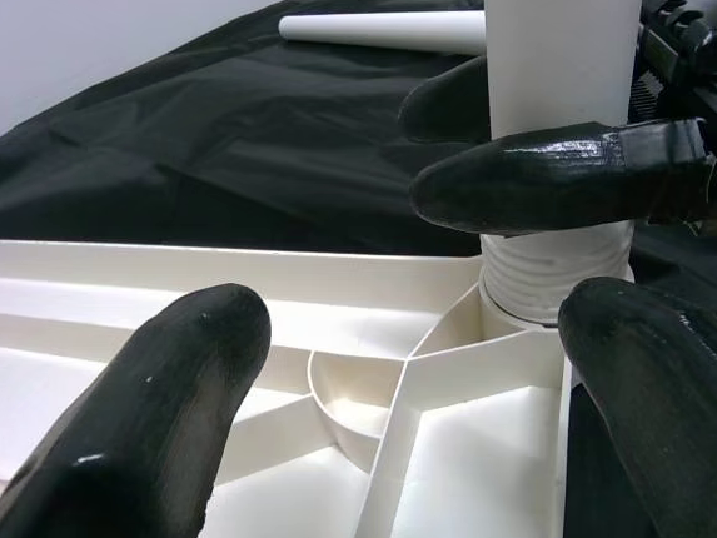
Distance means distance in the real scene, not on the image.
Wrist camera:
Can you measure the point at (x=203, y=40) to the point at (x=339, y=209)?
Roughly 487 mm.
Can you measure the point at (x=230, y=407) to the point at (x=593, y=159)?
Roughly 92 mm.
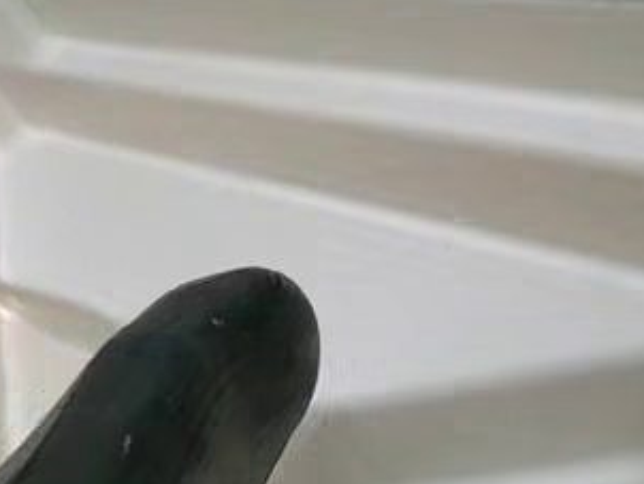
Can you measure the point at (x=20, y=13) to the point at (x=310, y=58)?
Roughly 146 mm.
Can you measure the point at (x=451, y=75) to the point at (x=555, y=252)?
Roughly 58 mm.
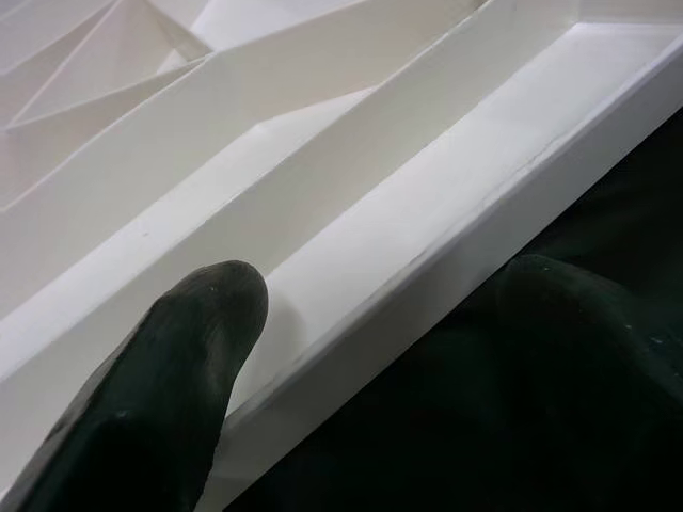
Can you measure the point at (x=137, y=131) to the point at (x=534, y=320)?
Roughly 154 mm.
Can you measure the point at (x=236, y=219) to the point at (x=495, y=95)?
Roughly 94 mm.
